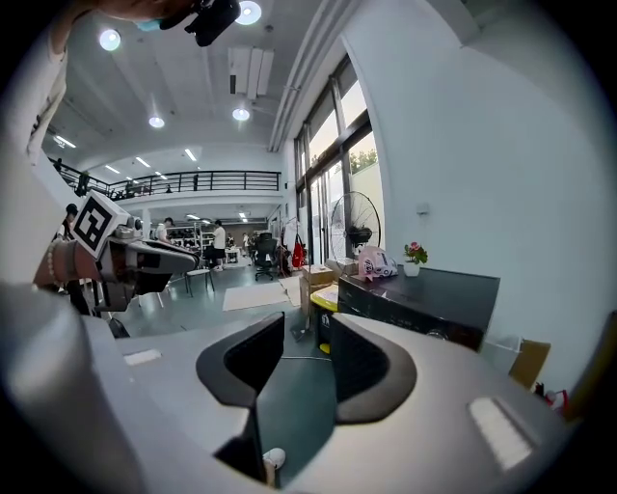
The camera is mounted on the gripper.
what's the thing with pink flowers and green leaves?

a small potted plant

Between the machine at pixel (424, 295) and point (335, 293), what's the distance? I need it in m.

0.84 m

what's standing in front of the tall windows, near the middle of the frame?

It's a large round fan with a wire cage.

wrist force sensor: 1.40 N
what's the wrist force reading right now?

The wrist force sensor reads 1.40 N.

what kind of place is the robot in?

large indoor workshop or lab

